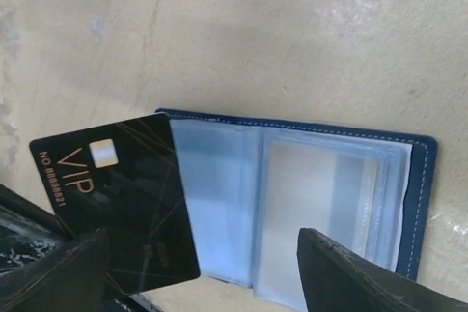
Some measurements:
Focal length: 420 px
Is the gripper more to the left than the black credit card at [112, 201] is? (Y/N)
N

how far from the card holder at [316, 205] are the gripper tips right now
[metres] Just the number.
0.084

